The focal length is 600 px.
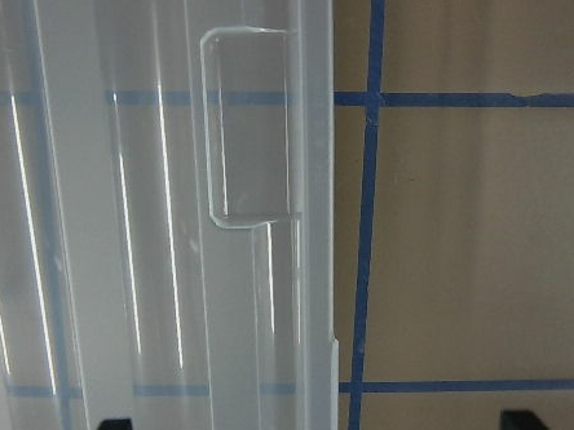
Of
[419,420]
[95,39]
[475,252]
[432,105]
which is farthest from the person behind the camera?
[419,420]

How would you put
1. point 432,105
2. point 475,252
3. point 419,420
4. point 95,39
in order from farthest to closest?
point 419,420, point 475,252, point 432,105, point 95,39

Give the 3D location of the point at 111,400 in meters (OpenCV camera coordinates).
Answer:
(-0.146, 0.155, 0.497)

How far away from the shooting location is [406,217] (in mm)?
468

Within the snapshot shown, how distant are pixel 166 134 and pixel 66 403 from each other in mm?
242

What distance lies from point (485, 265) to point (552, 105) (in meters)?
0.133

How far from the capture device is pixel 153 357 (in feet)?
1.603

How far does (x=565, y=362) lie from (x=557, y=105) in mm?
218

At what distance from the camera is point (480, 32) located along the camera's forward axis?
434 millimetres

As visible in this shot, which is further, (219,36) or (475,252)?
(475,252)

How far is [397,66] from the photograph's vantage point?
0.437 meters

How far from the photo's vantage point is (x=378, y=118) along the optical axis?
0.446m

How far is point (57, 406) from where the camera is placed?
495 millimetres

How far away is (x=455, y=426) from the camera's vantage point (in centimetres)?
52.3

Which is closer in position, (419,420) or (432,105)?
(432,105)

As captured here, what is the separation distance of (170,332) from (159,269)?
0.055 metres

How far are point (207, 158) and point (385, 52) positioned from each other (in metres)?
0.152

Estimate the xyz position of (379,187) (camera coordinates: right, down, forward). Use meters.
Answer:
(0.071, -0.021, 0.461)

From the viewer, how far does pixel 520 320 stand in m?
0.498

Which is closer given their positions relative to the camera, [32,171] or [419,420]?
[32,171]

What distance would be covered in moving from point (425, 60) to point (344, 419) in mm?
303

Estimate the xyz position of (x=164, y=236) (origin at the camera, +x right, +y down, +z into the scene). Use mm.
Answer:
(-95, 17, 461)

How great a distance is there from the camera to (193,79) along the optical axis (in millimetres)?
430
